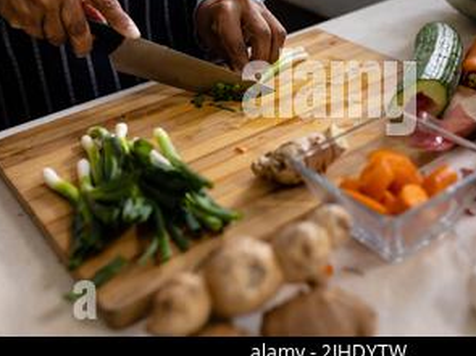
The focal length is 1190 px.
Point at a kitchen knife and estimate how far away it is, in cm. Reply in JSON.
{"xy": [162, 63], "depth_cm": 121.9}
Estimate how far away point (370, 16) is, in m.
1.446
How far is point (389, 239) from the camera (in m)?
0.980
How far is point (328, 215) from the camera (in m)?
0.958
